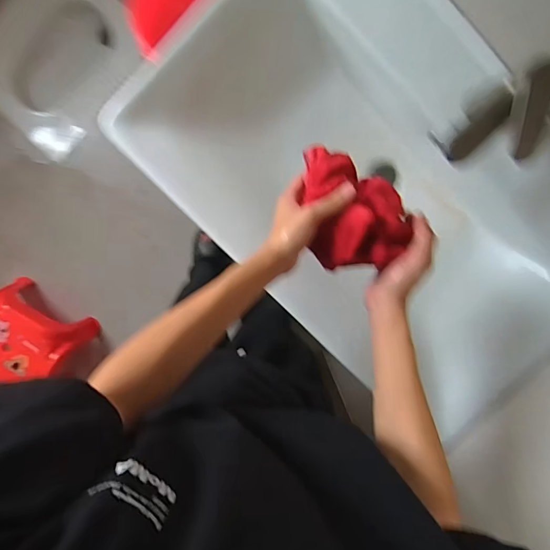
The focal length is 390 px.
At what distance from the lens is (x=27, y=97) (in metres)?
1.427

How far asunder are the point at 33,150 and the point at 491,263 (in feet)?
5.021

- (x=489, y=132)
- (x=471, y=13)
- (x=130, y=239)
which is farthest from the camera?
(x=130, y=239)

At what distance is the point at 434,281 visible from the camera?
0.772 meters

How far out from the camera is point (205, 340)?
44.8cm

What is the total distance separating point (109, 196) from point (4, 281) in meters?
0.518

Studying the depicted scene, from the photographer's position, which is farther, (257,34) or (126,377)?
(257,34)

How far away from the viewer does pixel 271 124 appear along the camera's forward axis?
0.710 m

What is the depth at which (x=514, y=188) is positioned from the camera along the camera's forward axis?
2.164 feet

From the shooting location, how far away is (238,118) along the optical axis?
69.2 centimetres

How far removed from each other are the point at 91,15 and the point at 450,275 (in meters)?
1.456

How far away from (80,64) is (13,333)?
0.966 meters

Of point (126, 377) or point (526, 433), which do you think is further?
point (526, 433)

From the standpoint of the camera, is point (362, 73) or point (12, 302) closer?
point (362, 73)

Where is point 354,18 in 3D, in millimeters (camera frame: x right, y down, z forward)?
(126, -407, 622)

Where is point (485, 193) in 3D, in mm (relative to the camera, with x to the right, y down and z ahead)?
(368, -142, 688)

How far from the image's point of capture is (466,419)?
0.719 m

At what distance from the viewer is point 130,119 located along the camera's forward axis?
2.037 ft

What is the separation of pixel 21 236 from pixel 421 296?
1.452 metres

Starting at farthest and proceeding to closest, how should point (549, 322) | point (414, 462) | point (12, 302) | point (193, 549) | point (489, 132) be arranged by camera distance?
point (12, 302) → point (549, 322) → point (489, 132) → point (414, 462) → point (193, 549)

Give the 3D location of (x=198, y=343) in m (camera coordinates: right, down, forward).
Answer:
(-0.085, 0.076, 0.438)

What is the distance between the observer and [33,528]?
0.669 feet

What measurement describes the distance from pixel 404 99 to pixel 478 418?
1.890ft
